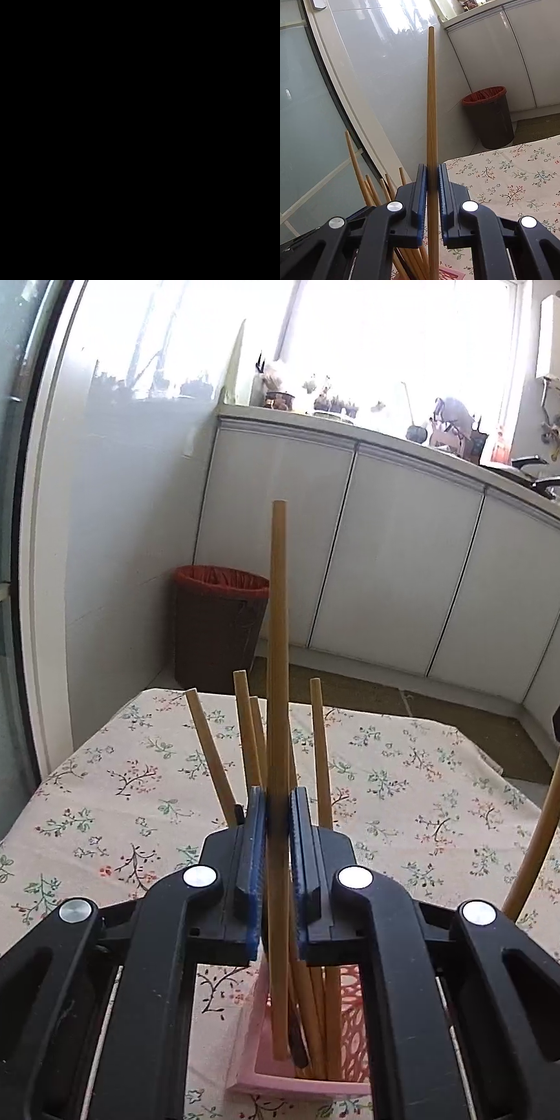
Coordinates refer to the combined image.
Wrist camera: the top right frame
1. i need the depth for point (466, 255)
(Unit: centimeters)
approx. 27.8 centimeters
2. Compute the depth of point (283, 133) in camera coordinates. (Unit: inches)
approx. 12.3 inches
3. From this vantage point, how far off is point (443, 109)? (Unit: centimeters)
approx. 93.0 centimeters
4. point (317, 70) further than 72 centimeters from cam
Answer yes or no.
no
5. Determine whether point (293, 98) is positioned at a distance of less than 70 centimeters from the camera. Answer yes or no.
yes
